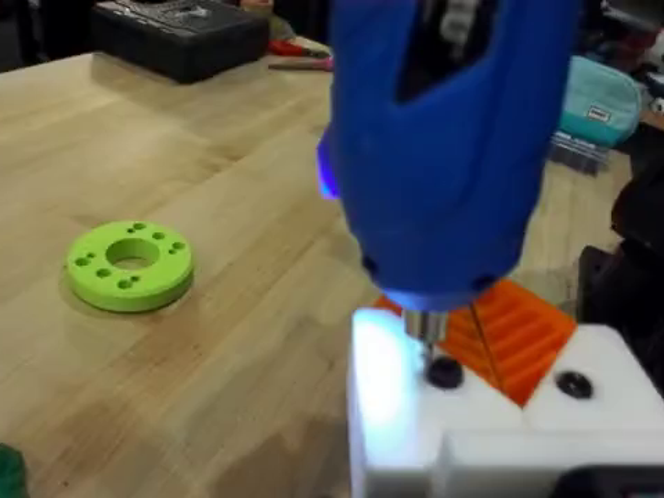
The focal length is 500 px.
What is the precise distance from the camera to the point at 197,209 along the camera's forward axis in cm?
47.4

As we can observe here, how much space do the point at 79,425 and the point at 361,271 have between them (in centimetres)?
25.2

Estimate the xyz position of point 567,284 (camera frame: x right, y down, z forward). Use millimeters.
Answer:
(237, 36, 507)

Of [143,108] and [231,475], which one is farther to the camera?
[143,108]

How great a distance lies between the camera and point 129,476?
269 mm

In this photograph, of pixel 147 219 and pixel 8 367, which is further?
pixel 147 219

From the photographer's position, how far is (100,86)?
2.092 ft

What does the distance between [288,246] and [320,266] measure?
0.036m

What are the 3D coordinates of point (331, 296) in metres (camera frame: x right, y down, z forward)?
(-0.001, 0.040, 0.419)

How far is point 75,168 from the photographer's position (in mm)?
484

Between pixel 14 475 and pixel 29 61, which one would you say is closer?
pixel 14 475

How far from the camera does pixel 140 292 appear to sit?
0.349 m

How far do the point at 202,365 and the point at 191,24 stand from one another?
1.843ft

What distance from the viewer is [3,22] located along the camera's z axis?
291.4 centimetres

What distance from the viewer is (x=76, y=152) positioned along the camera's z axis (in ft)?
1.661

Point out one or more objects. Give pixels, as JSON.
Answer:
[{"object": "black screw", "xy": [444, 372]}, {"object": "holder", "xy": [501, 423]}]

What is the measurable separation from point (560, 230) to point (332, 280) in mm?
317

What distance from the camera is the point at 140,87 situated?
66.0 cm
